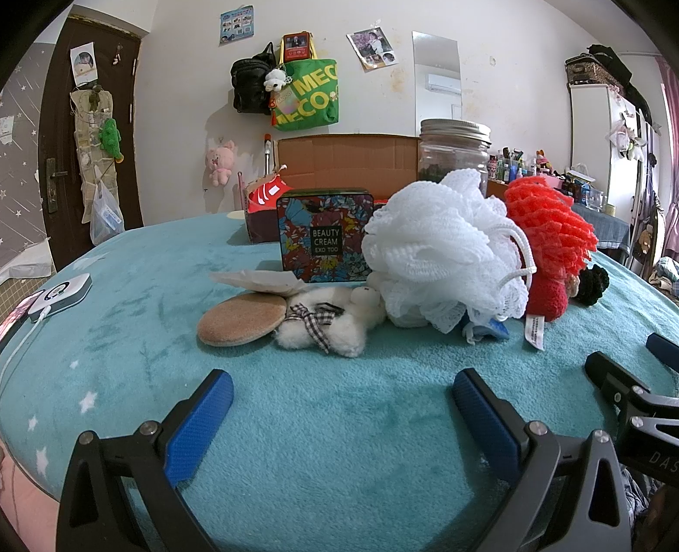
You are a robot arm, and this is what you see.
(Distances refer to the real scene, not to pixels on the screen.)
**Find the distance between the point at <470, 91> and the point at <195, 349>.**
About 1.803 meters.

**Depth to the point at <408, 309>, please.**
Roughly 0.131 meters.

**ok so the point at <546, 351> and the point at <470, 91>, which one is further away from the camera in this shot**
The point at <470, 91> sits farther back.

**distance the point at <408, 309> and the point at <336, 469>**
~0.084 meters

**How far away from the viewer does the point at <336, 469> sit?**
Close to 0.073 meters.

